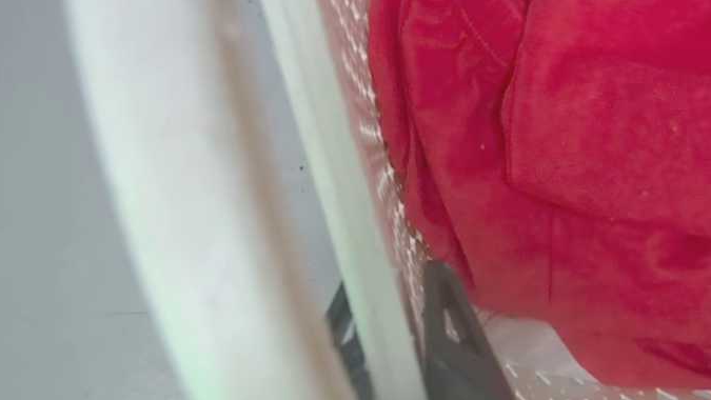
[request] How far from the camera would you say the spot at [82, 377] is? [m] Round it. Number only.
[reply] 0.27
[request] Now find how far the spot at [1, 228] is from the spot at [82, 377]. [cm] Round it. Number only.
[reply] 9
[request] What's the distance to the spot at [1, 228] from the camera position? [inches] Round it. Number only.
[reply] 11
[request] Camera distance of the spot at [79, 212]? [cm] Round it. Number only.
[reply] 28
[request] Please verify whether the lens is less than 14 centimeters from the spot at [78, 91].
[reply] No.
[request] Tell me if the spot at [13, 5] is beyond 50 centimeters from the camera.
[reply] No.
